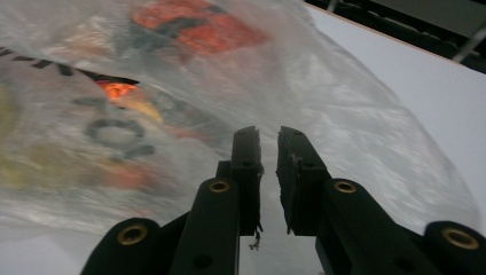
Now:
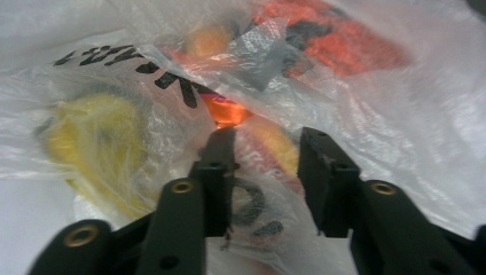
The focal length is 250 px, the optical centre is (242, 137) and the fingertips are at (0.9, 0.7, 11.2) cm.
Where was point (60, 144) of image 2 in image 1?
out of view
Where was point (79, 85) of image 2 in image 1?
out of view
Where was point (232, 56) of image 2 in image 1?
[112, 46]
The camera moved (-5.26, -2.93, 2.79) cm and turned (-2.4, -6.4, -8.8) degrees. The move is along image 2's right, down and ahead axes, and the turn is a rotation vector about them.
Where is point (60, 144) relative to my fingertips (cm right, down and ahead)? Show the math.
In image 1: out of view, so can't triangulate
Estimated depth ≈ 13.0 cm
Right of the camera = (x − centre x) × depth / focal length = (60 − 242) × 13.0 / 250 = -9.5 cm
Down from the camera = (y − centre y) × depth / focal length = (144 − 137) × 13.0 / 250 = 0.4 cm
Offset = (right, down, depth) − fingertips = (-9.5, 0.4, 13.0) − (0.9, 0.7, 11.2) = (-10.4, -0.3, 1.8) cm
Would closing now pinch that exact spot? no
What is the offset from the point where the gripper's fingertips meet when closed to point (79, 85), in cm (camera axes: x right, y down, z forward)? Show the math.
In image 1: out of view, so can't triangulate
Estimated depth ≈ 14.6 cm
Right of the camera = (x − centre x) × depth / focal length = (79 − 242) × 14.6 / 250 = -9.5 cm
Down from the camera = (y − centre y) × depth / focal length = (85 − 137) × 14.6 / 250 = -3.0 cm
Offset = (right, down, depth) − fingertips = (-9.5, -3.0, 14.6) − (0.9, 0.7, 11.2) = (-10.4, -3.7, 3.4) cm
Would closing now pinch that exact spot? no
